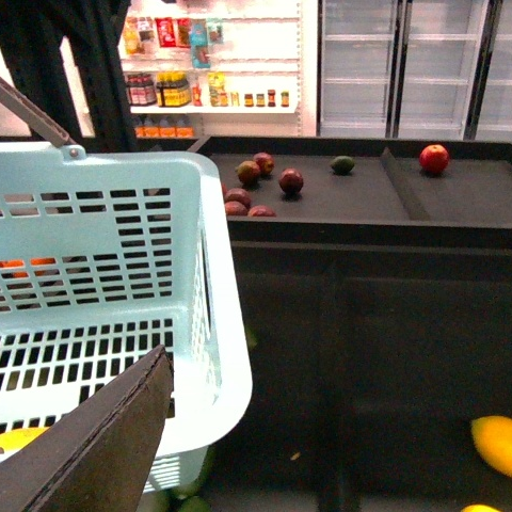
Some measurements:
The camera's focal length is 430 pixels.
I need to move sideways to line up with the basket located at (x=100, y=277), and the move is nine inches left.
